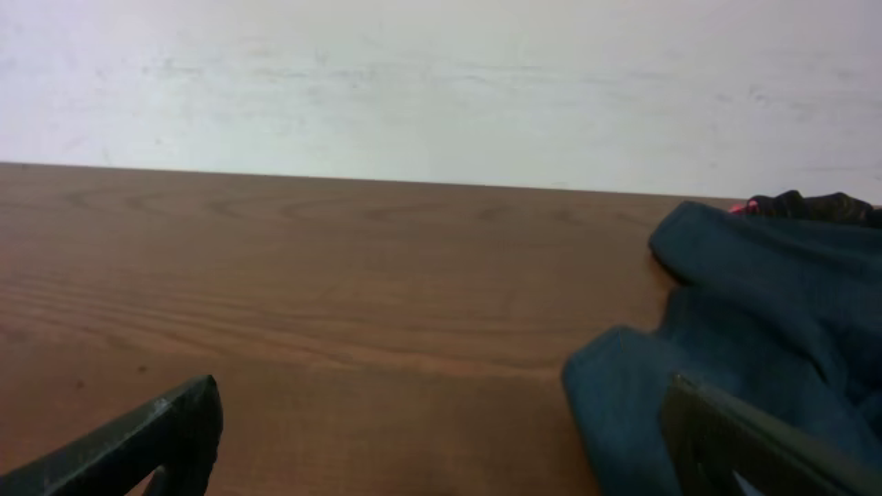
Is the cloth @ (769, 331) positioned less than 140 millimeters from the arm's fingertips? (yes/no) no
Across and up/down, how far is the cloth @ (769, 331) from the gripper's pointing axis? right by 239 millimeters, down by 118 millimeters
